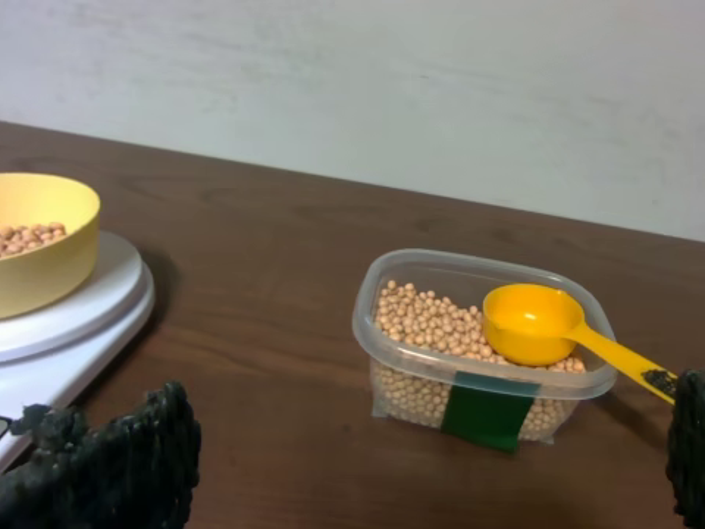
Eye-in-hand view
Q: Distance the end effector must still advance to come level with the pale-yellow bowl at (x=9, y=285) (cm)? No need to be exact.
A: 15 centimetres in the pointing direction.
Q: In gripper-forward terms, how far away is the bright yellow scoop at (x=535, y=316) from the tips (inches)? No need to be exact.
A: Approx. 8 inches.
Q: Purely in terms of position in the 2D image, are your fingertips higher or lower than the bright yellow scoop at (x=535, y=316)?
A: The fingertips are lower in the 2D image.
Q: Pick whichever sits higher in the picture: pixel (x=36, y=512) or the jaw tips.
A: In the picture, the jaw tips appear higher than pixel (x=36, y=512).
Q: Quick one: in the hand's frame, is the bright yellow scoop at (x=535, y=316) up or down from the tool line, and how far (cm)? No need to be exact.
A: It's 10 centimetres down.
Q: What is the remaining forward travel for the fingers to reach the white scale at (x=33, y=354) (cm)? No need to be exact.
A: Close to 15 centimetres.
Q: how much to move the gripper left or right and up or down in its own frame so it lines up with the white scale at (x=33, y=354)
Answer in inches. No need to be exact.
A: The alignment correction needed for the white scale at (x=33, y=354) in the end effector's frame is 9 inches to the left and 4 inches down.
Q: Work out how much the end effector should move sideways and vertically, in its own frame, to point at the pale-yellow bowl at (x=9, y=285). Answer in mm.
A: It's 221 millimetres to the left and 44 millimetres down in the gripper's frame.
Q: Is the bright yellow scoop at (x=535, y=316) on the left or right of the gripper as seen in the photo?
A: Looks like right.
